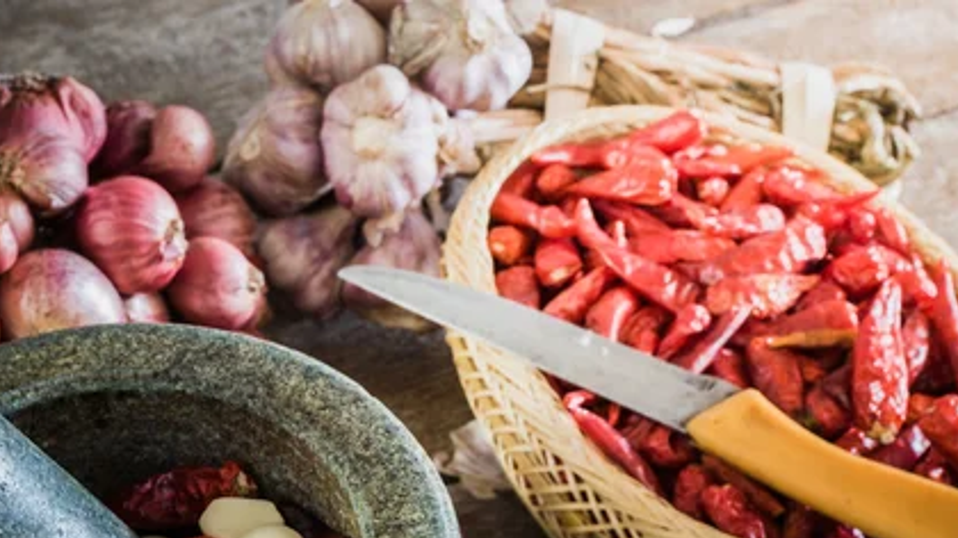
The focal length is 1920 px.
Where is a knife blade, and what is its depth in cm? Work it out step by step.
Pixel: (550, 345)
Edges: (350, 267), (715, 404)
Apparent size = sqrt((715 - 350)**2 + (404 - 267)**2) = 390 px
True size ~ 10.7 cm
Distance from the camera = focal length * true size / apparent size = 1920 * 10.7 / 390 = 52.7 cm
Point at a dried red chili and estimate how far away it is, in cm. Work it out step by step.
Pixel: (881, 368)
Edges: (881, 443), (883, 283)
Apparent size = sqrt((883 - 881)**2 + (443 - 283)**2) = 160 px
True size ~ 4.5 cm
Distance from the camera = focal length * true size / apparent size = 1920 * 4.5 / 160 = 54.0 cm
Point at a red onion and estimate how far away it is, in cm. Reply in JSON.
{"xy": [23, 112], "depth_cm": 57.7}
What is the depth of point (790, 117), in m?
0.643
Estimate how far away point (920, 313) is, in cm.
56.5
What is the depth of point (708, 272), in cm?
58.0
